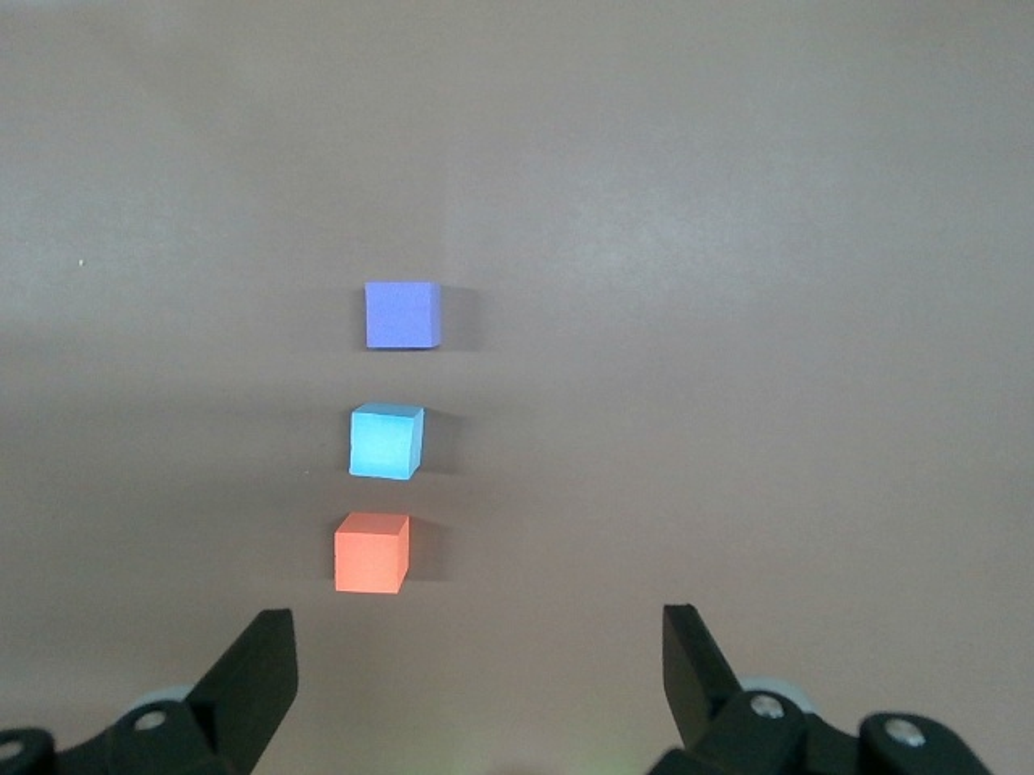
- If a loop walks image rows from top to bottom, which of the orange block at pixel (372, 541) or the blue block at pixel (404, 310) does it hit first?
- The blue block
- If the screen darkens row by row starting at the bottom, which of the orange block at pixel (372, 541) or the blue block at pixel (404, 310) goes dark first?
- The orange block
